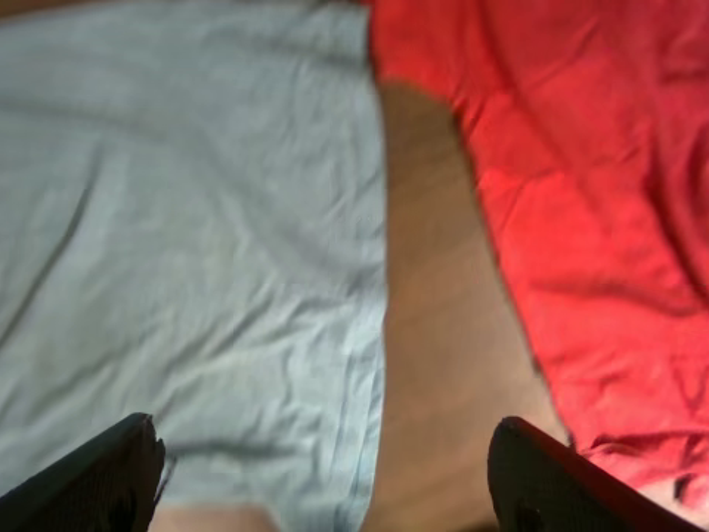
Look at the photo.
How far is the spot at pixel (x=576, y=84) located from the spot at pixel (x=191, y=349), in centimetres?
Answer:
35.2 cm
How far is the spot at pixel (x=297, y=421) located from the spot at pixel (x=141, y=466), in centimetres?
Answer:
33.4 cm
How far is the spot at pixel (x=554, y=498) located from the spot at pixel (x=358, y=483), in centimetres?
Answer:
37.2 cm
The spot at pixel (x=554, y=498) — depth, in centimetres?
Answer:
7.4 cm
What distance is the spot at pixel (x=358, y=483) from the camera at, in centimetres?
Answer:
41.2 cm
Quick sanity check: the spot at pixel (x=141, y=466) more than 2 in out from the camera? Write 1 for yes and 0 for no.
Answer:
1
